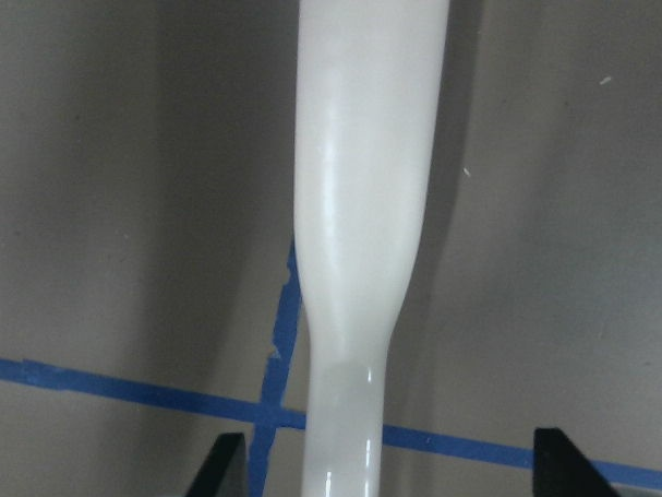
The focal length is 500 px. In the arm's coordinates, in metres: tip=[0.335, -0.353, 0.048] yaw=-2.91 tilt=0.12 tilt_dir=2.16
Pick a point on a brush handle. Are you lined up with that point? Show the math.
Brush handle: at (369, 54)
Where the gripper would land: (389, 448)
Error right in the image: about -0.005 m
Error up in the image: about 0.116 m
Image right, in the arm's axes = (cos(yaw), sin(yaw)) = (cos(-2.91), sin(-2.91)) = (-0.973, -0.230)
Image up, in the arm's axes = (-sin(yaw), cos(yaw)) = (0.230, -0.973)
Move = error right * image right + error up * image up = -0.005 * (-0.973, -0.230) + 0.116 * (0.230, -0.973) = (0.032, -0.112) m
Target = tip + move = (0.335, -0.353) + (0.032, -0.112) = (0.367, -0.465) m
Distance to move = sqrt(0.032^2 + (-0.112)^2) = 0.116 m
Lined up (within 0.02 m)? 0.116 >= 0.02, so no
